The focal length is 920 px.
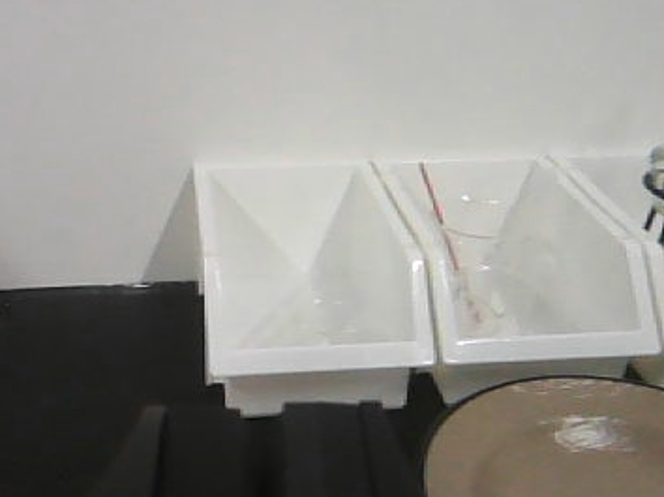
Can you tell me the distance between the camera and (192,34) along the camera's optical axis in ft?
2.45

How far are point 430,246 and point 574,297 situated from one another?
0.521 ft

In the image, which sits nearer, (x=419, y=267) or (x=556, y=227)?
(x=419, y=267)

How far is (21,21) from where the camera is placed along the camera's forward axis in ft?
2.36

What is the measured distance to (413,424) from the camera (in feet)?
2.19

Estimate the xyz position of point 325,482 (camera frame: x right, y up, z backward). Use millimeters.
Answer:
(-1, -25, -99)

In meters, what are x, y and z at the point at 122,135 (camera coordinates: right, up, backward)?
(-0.177, 0.096, -0.775)

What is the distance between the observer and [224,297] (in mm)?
636

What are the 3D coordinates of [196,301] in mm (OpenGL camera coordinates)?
(-120, -47, -815)

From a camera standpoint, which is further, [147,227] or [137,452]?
[147,227]

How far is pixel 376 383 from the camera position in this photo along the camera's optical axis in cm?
66.2

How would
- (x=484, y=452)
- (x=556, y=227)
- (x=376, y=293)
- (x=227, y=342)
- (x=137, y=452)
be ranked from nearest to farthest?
(x=137, y=452) → (x=484, y=452) → (x=227, y=342) → (x=376, y=293) → (x=556, y=227)

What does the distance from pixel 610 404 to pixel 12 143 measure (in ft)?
1.66

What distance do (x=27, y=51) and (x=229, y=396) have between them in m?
0.33

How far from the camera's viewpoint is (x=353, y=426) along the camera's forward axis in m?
0.11

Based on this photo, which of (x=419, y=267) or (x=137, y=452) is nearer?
(x=137, y=452)

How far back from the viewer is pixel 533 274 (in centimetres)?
81.8

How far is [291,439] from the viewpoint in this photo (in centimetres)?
10.6

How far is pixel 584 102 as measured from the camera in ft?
2.74

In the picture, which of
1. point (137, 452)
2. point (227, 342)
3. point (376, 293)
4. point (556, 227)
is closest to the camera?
point (137, 452)

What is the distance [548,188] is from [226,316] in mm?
334

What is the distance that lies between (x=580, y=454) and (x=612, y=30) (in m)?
0.40

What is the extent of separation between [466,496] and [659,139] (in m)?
0.47
